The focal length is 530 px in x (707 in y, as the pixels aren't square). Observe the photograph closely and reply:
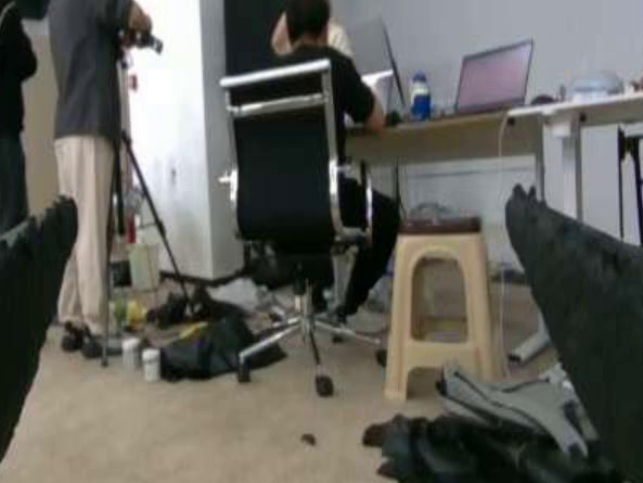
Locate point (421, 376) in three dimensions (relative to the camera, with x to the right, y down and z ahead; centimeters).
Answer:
(34.6, 35.5, 195.3)

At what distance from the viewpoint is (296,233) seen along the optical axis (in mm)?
2102

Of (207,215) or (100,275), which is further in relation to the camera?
(207,215)

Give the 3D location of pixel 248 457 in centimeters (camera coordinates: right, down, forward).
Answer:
(-22.2, 48.5, 159.0)

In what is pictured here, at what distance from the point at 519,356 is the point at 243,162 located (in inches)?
49.02

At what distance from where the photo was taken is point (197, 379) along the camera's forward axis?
2.215m

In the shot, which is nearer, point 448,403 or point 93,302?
point 448,403

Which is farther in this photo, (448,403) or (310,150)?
(310,150)

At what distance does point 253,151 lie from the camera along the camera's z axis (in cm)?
211.2

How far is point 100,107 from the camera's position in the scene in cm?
243.6

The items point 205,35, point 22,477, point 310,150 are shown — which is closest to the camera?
point 22,477

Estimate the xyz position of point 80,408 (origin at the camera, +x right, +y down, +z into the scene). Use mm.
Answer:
(-922, 480, 1938)

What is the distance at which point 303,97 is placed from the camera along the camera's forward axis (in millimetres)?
2018

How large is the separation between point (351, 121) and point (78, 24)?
1.350 metres

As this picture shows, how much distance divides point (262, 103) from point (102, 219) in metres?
1.000

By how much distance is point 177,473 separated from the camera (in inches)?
59.24

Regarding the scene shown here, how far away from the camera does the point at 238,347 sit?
7.631 ft

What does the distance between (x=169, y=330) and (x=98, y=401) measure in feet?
2.884

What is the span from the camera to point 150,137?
4402mm

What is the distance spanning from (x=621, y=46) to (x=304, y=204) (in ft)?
10.609

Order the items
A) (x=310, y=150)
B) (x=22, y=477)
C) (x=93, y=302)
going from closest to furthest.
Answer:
(x=22, y=477)
(x=310, y=150)
(x=93, y=302)

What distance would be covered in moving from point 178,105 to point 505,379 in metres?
3.011

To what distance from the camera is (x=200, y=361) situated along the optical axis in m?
2.239
